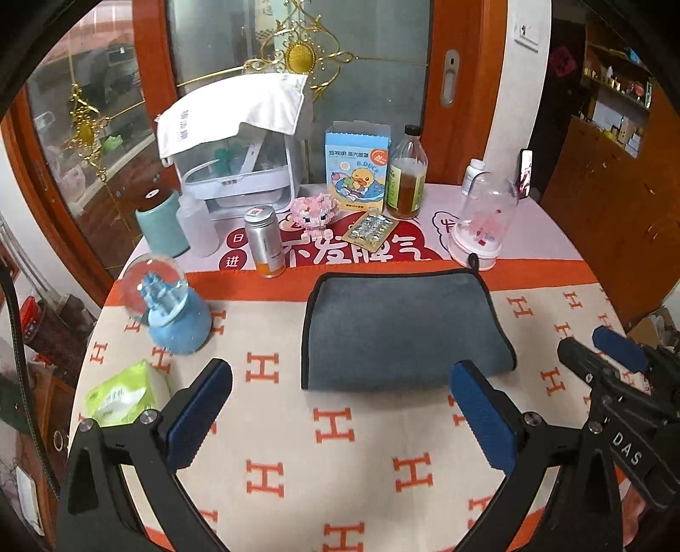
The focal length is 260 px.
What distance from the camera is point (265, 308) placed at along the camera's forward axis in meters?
0.390

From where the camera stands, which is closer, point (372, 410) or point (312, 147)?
point (372, 410)

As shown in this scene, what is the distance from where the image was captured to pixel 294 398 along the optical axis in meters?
0.303

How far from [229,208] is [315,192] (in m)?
0.209

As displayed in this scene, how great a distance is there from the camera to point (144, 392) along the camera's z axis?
0.235m

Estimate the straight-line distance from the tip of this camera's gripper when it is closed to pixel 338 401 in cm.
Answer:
20.1

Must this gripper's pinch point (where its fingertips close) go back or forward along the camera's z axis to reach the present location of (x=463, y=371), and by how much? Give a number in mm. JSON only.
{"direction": "back", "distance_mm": 33}

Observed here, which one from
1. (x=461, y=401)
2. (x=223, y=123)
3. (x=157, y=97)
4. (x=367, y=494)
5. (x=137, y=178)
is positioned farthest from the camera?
(x=137, y=178)

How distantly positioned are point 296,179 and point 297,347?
1.158ft

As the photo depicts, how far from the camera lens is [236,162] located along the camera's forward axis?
44.9cm

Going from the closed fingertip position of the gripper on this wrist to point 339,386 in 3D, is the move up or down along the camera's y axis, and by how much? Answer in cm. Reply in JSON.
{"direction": "down", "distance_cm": 8.2}

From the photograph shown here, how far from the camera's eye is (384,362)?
31.3 centimetres

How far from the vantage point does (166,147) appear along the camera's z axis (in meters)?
0.359

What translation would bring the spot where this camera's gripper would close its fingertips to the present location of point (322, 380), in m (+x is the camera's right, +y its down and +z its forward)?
(-0.018, 0.073, 0.162)

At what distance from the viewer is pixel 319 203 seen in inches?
17.51

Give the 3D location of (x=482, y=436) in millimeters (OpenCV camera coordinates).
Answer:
(55, 57, 77)

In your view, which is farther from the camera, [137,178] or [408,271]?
[137,178]

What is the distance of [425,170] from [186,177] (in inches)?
17.16

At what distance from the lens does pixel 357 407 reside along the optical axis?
0.296m

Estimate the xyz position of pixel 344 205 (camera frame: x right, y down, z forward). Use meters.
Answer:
(0.013, -0.177, 0.546)

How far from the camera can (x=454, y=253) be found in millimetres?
447

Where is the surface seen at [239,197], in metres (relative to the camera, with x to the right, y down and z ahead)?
(-0.216, -0.196, 0.516)

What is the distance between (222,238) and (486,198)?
50.4cm

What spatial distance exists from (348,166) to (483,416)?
48.7 centimetres

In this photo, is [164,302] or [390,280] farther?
[390,280]

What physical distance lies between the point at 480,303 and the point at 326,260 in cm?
27.0

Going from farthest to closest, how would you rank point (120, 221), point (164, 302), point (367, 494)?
point (120, 221) > point (164, 302) > point (367, 494)
